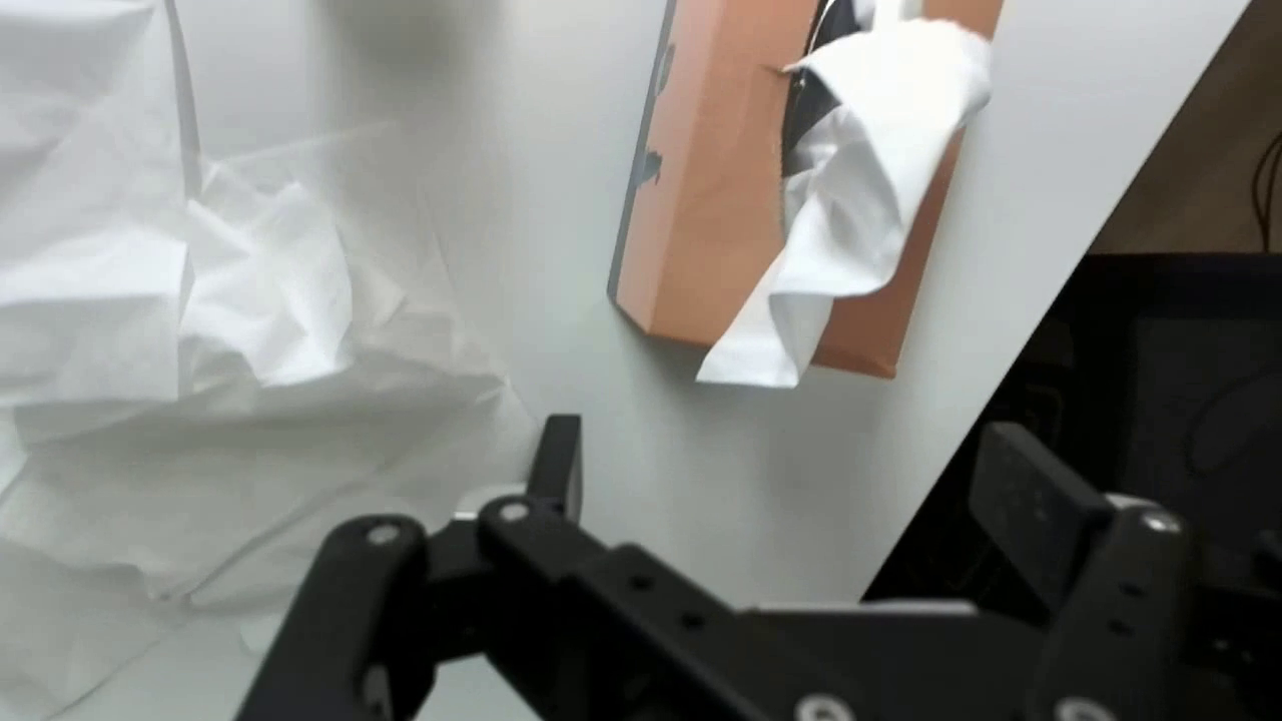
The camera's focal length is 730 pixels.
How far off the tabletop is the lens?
The camera is at 416mm.

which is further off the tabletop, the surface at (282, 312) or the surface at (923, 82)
The surface at (923, 82) is higher.

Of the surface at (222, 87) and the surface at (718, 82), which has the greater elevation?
It's the surface at (718, 82).

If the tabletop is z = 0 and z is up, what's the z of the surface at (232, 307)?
It's 37mm up.

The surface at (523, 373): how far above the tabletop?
It's 0mm up.

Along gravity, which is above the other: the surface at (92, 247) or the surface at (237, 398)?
The surface at (237, 398) is higher.

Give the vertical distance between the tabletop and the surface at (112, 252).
It's 20mm up.

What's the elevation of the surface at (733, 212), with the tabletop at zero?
Its height is 126mm.

